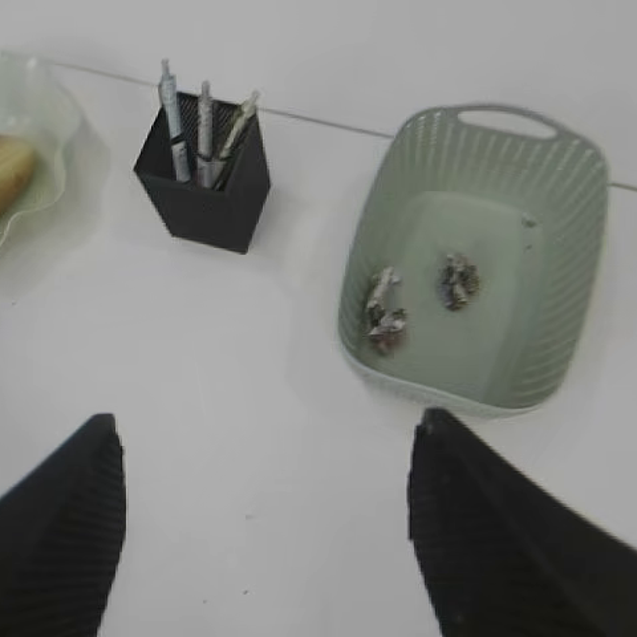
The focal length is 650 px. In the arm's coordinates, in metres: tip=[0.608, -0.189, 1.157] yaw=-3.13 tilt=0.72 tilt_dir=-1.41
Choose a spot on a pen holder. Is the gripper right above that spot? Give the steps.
Pen holder: at (220, 218)
Where the gripper would land: (321, 471)
Error right in the picture ≈ -0.069 m
Error up in the picture ≈ 0.188 m
Picture right, in the arm's axes = (cos(yaw), sin(yaw)) = (cos(-3.13), sin(-3.13)) = (-1.000, -0.012)
Picture up, in the arm's axes = (-sin(yaw), cos(yaw)) = (0.012, -1.000)
Move = error right × picture right + error up × picture up = -0.069 × (-1.000, -0.012) + 0.188 × (0.012, -1.000) = (0.071, -0.187) m
New position = tip + move = (0.608, -0.189) + (0.071, -0.187) = (0.679, -0.376) m
Length of the move = √(0.071² + (-0.187)²) = 0.200 m
Lined up (within 0.02 m)? 0.200 ≥ 0.02, so no
